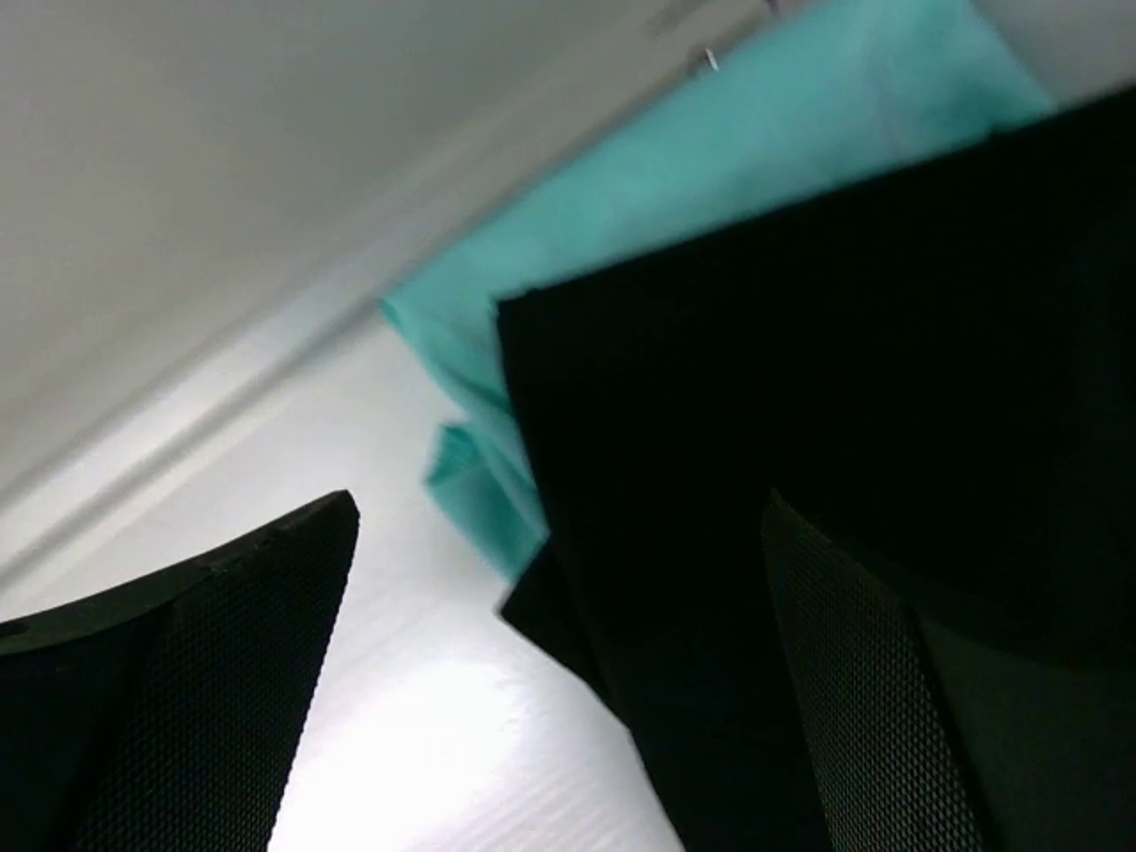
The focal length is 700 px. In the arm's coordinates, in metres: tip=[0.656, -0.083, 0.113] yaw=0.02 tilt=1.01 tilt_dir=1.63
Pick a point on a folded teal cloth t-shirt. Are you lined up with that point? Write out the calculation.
Folded teal cloth t-shirt: at (746, 160)
Spot straight below the gripper: (571, 512)
Gap right in the image: about 0.052 m
Gap up in the image: about 0.107 m
Image right, in the arm's axes = (cos(yaw), sin(yaw)) = (cos(0.02), sin(0.02)) = (1.000, 0.020)
Image up, in the arm's axes = (-sin(yaw), cos(yaw)) = (-0.020, 1.000)
Move = gap right * image right + gap up * image up = 0.052 * (1.000, 0.020) + 0.107 * (-0.020, 1.000) = (0.050, 0.108) m
New position = tip + move = (0.656, -0.083) + (0.050, 0.108) = (0.706, 0.025) m
Distance to move = sqrt(0.050^2 + 0.108^2) = 0.119 m
Lined up (within 0.02 m)? 0.119 >= 0.02, so no
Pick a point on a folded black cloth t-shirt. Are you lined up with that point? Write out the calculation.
Folded black cloth t-shirt: at (888, 442)
Spot straight below the gripper: (571, 512)
Gap right in the image: about 0.087 m
Gap up in the image: about 0.019 m
Image right, in the arm's axes = (cos(yaw), sin(yaw)) = (cos(0.02), sin(0.02)) = (1.000, 0.020)
Image up, in the arm's axes = (-sin(yaw), cos(yaw)) = (-0.020, 1.000)
Move = gap right * image right + gap up * image up = 0.087 * (1.000, 0.020) + 0.019 * (-0.020, 1.000) = (0.087, 0.021) m
New position = tip + move = (0.656, -0.083) + (0.087, 0.021) = (0.743, -0.062) m
Distance to move = sqrt(0.087^2 + 0.021^2) = 0.089 m
Lined up (within 0.02 m)? 0.089 >= 0.02, so no
